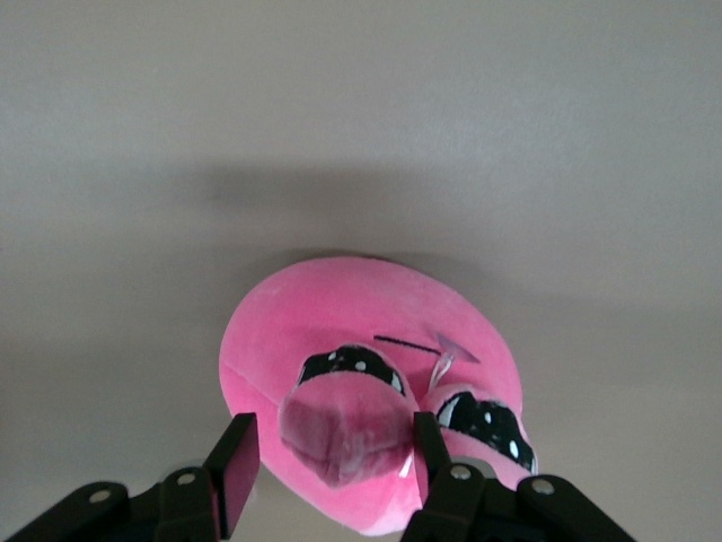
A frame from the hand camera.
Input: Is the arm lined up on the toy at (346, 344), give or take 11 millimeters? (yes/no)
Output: No
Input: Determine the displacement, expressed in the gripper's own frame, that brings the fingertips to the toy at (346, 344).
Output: Right by 3 millimeters, up by 23 millimeters and forward by 38 millimeters
